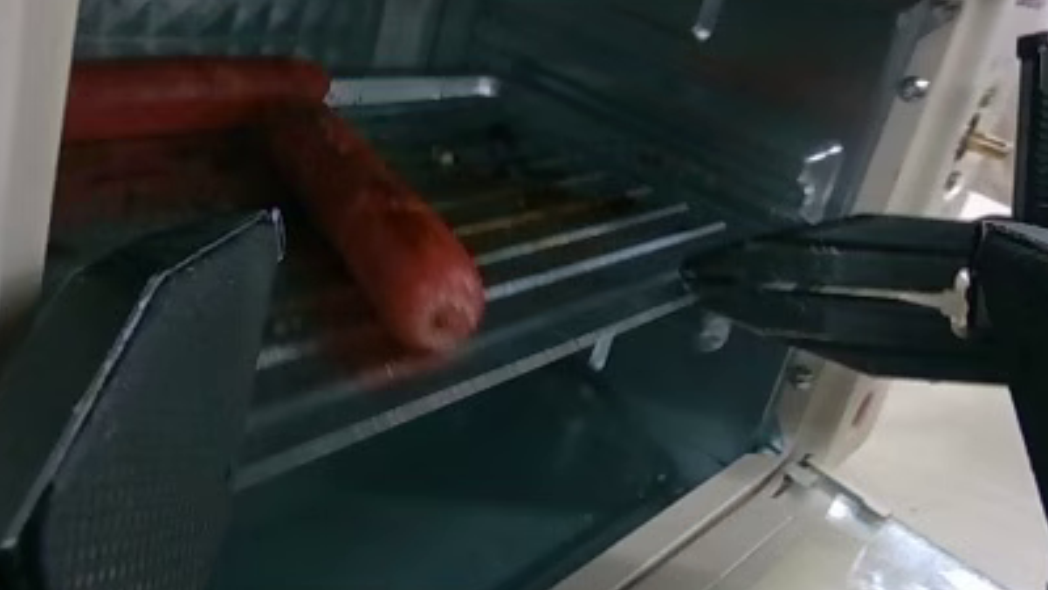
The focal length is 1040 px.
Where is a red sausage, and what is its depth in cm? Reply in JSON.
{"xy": [404, 258], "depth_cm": 22.8}
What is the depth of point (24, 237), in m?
0.083
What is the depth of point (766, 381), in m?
0.359
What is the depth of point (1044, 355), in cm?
8.9
